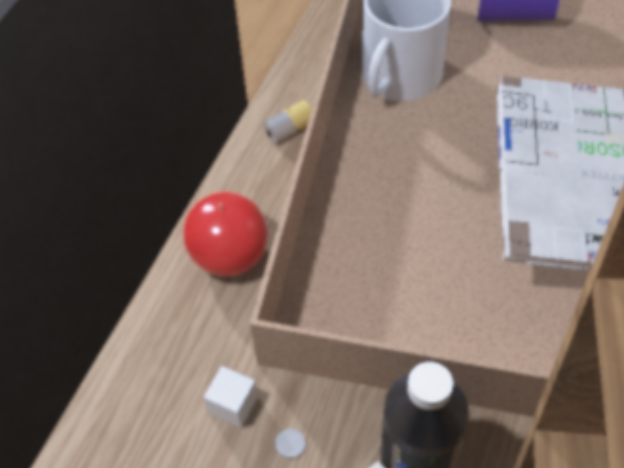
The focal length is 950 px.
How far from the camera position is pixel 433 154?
3.227 feet

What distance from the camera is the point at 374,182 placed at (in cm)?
96.5

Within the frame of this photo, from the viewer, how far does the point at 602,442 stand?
1.986ft

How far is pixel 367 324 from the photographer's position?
872 mm

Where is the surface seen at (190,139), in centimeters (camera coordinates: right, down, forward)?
(-19.8, -15.5, 153.8)

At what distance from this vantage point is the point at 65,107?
114.5cm

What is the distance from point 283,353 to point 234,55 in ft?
2.905

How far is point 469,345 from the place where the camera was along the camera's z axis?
857 mm

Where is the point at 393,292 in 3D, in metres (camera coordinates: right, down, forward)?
(0.076, 0.055, 0.891)

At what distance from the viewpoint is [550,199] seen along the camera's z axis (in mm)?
851

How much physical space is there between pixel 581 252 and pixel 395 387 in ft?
0.744

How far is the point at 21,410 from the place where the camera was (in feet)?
4.186
